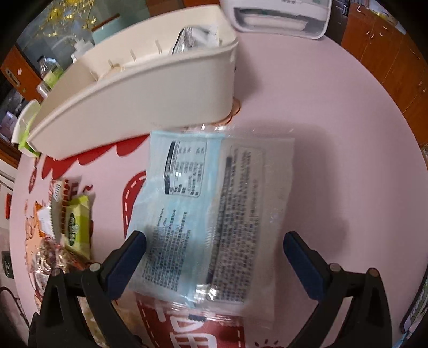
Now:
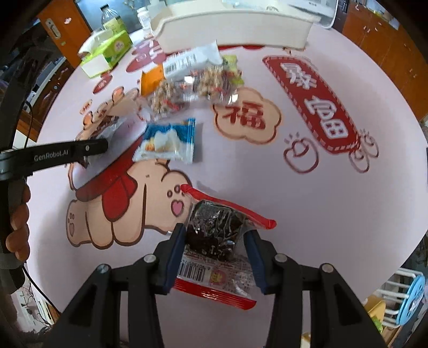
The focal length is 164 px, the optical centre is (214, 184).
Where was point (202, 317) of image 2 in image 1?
out of view
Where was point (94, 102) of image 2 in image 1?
[28, 207]
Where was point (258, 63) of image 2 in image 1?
[116, 203]
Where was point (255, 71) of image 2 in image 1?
[108, 227]
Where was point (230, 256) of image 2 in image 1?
out of view
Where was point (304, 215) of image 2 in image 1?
out of view
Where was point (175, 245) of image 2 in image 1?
on the gripper
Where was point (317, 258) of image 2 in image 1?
out of view
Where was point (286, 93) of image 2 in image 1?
hidden
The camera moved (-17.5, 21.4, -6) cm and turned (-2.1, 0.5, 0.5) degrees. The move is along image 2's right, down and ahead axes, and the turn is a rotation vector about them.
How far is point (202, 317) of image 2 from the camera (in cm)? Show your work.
Same point in image 1: out of view, so can't triangulate
Depth by eye ≈ 12.1 cm
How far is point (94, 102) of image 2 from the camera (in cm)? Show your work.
Same point in image 1: (28, 207)
Lens distortion: too large to triangulate
Depth by eye ≈ 23.3 cm
